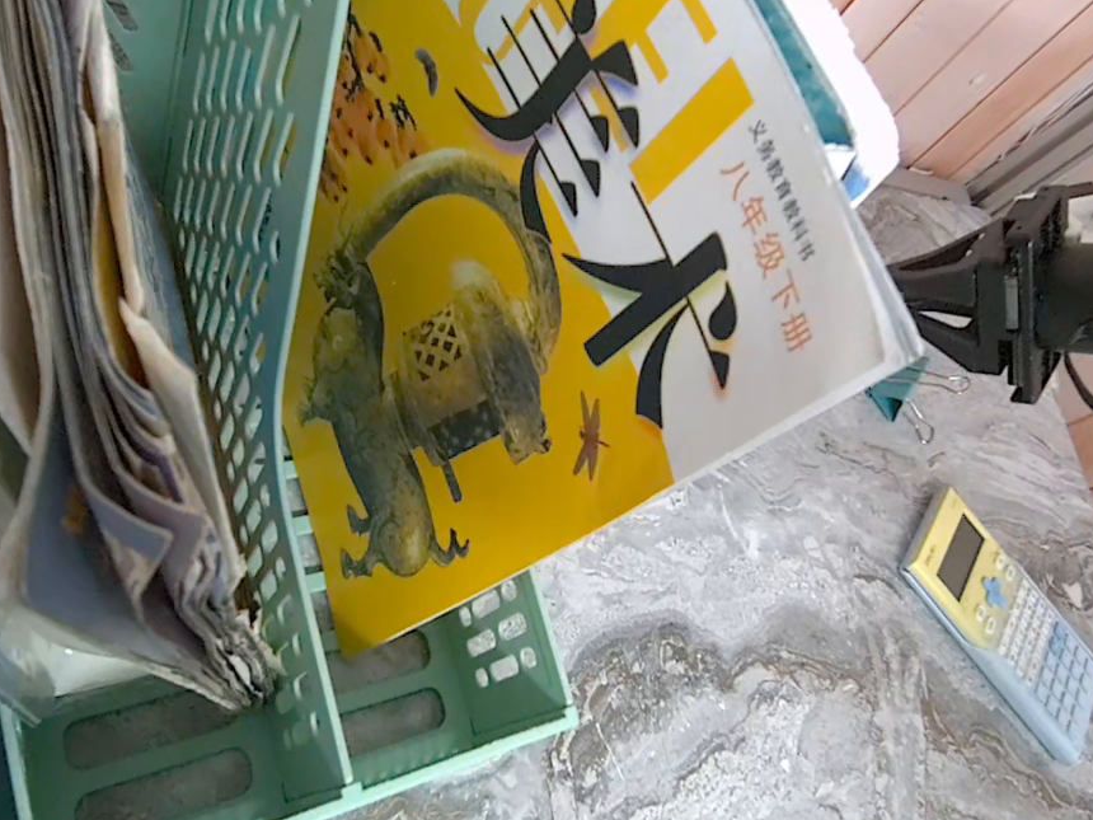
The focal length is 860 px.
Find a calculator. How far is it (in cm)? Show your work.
Location: (966, 575)
Endpoints: (924, 521), (1087, 725)
Size in the image = √((1087 - 924)² + (725 - 521)²) = 261 px
Actual size ≈ 16.4 cm
Distance from the camera = focal length × actual size / size in the image = 860 × 16.4 / 261 = 54.0 cm
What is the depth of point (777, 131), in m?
0.179
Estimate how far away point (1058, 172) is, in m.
0.712
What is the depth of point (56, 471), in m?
0.117
